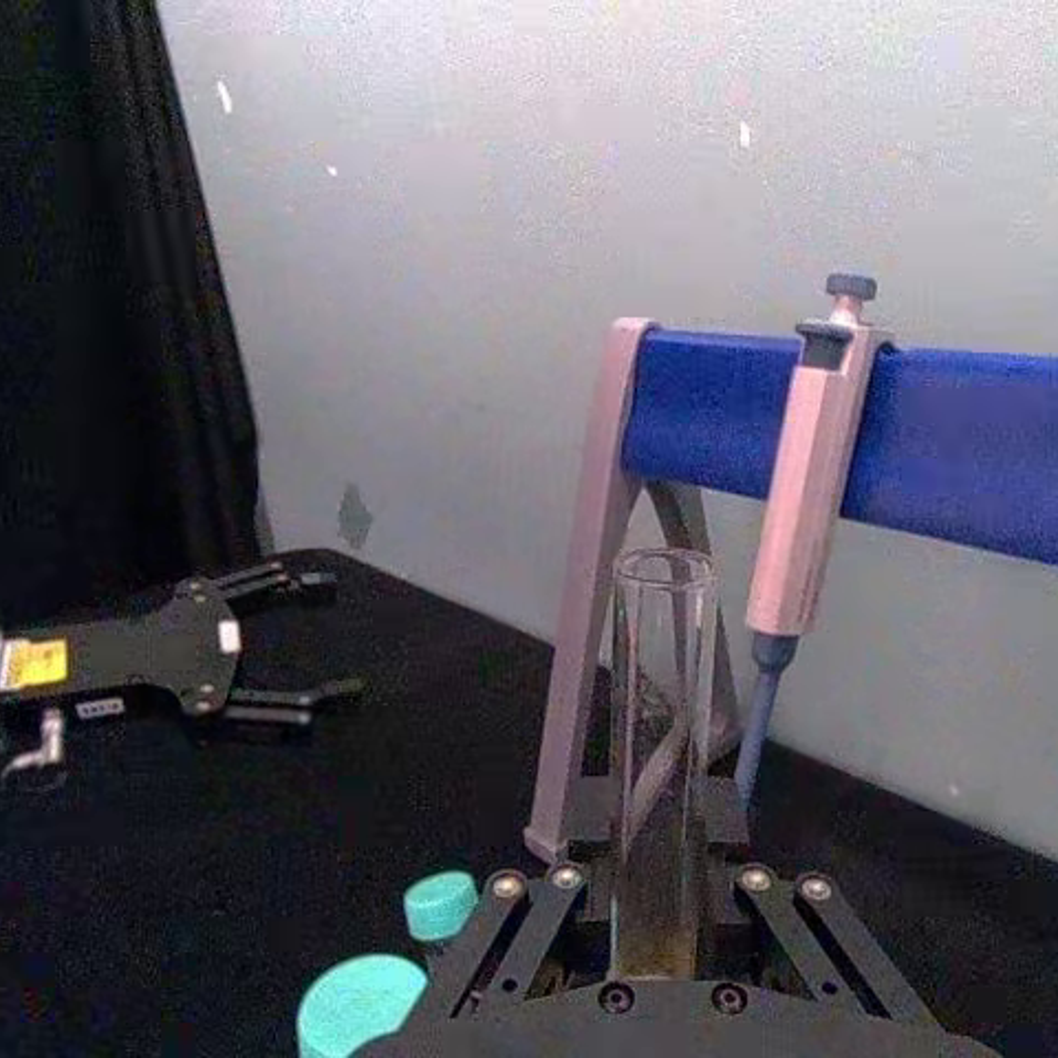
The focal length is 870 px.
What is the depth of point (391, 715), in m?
0.604
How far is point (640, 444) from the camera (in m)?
0.414
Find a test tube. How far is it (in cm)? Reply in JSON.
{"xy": [675, 682], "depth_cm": 13.2}
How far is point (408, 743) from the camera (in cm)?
57.0
